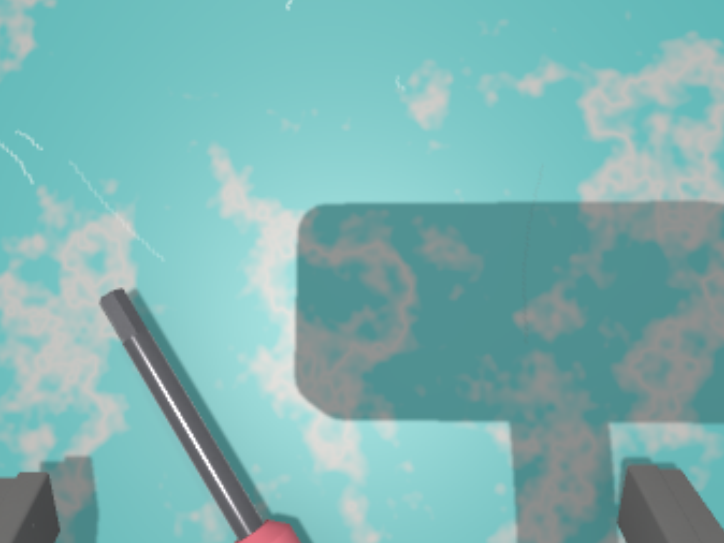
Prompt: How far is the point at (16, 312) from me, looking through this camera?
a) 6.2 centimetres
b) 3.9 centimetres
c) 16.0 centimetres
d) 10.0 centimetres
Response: c)

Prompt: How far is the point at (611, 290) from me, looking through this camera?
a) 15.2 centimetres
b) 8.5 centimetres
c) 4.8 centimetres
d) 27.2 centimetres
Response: a)

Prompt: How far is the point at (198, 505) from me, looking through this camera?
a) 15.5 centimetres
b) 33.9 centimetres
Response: a)

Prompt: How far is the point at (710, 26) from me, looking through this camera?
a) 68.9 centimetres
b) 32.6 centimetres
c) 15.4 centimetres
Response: c)

